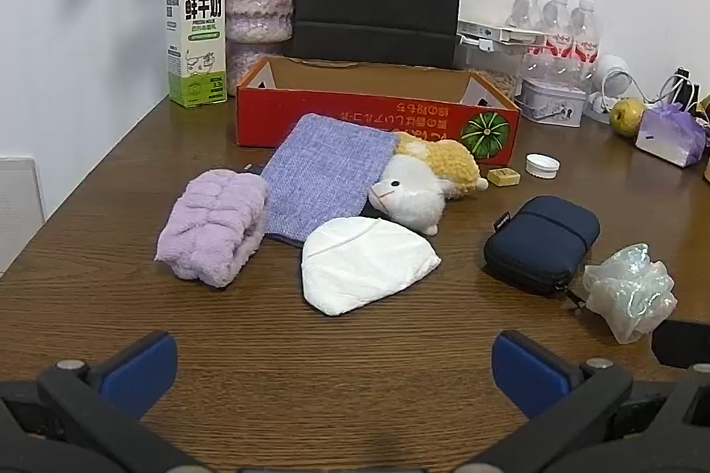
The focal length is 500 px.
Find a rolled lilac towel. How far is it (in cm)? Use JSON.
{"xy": [214, 234], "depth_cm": 31.1}
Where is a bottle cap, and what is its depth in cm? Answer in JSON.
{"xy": [542, 165], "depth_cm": 53.7}
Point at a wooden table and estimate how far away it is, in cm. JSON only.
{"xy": [272, 368], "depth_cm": 26.2}
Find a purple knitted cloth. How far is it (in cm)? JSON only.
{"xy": [329, 178], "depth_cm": 40.9}
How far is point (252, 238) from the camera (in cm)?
35.4
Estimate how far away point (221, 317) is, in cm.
29.6
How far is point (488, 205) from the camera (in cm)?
46.2
